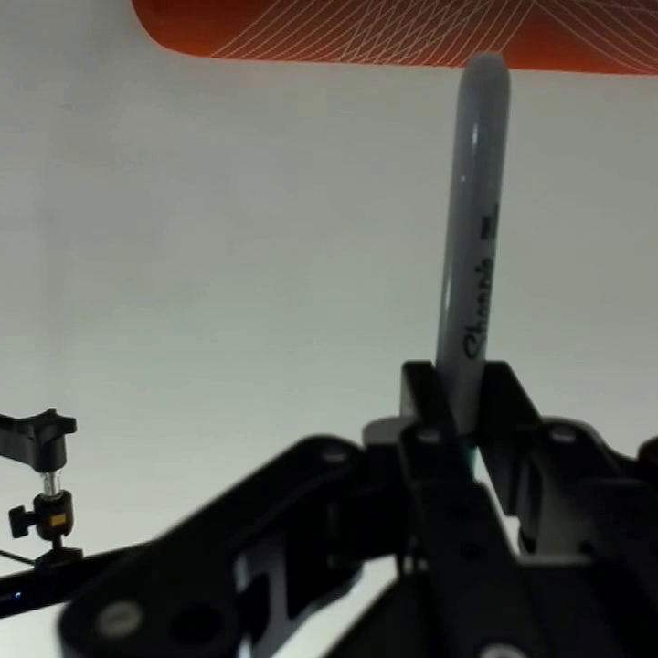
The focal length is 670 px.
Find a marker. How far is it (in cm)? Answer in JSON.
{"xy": [474, 218], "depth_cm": 14.4}
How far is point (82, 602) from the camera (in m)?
0.086
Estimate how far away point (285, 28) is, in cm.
81.0
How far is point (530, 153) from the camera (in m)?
0.971
